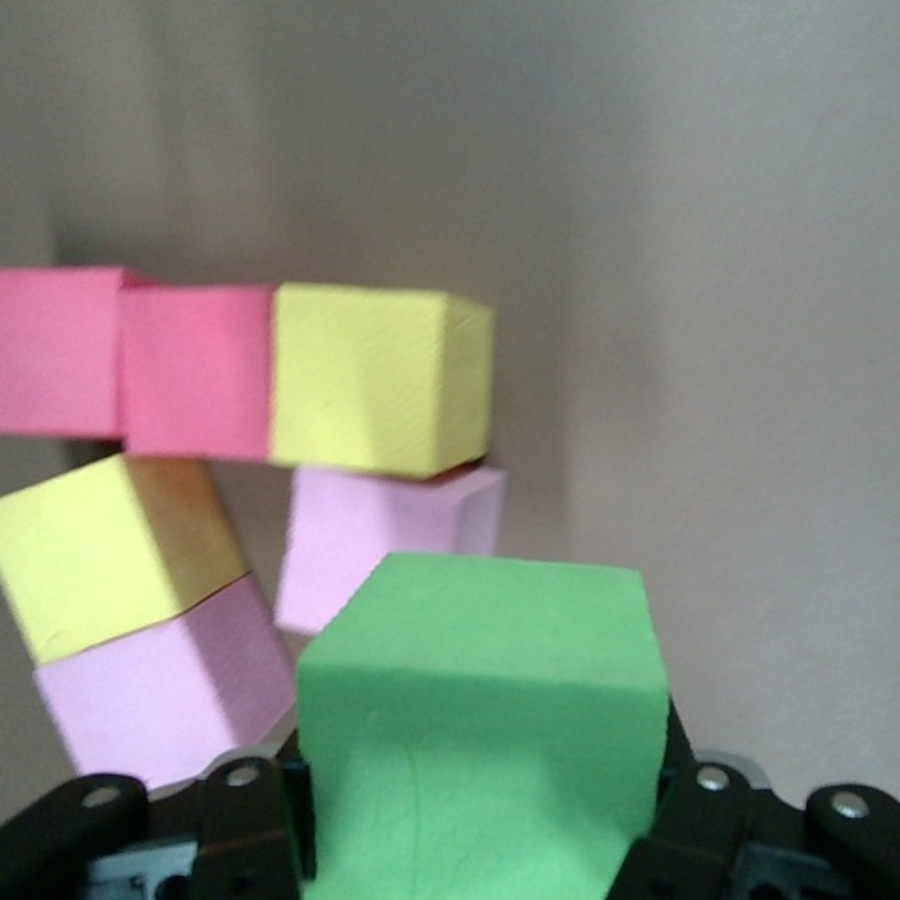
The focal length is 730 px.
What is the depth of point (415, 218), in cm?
29.2
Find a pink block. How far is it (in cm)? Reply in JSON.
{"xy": [150, 704], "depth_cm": 26.8}
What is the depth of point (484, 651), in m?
0.123
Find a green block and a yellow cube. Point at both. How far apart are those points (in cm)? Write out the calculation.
Green block: at (484, 698), depth ≈ 11.5 cm
Yellow cube: at (379, 370), depth ≈ 23.7 cm
Gap in the image plane ≈ 8.0 cm
Depth gap = 23.7 − 11.5 = 12.2 cm
Straight-line distance = √(gap in the image plane² + depth gap²) = √(8.0² + 12.2²) = 14.6 cm
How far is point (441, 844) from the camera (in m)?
0.119
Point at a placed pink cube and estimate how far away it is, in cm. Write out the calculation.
Pixel: (195, 342)
Edge pixels: (197, 287), (197, 456)
Apparent size = 456 − 287 = 169 px
Actual size ≈ 5.9 cm
Depth = focal length × actual size / apparent size = 730 × 5.9 / 169 = 25.5 cm
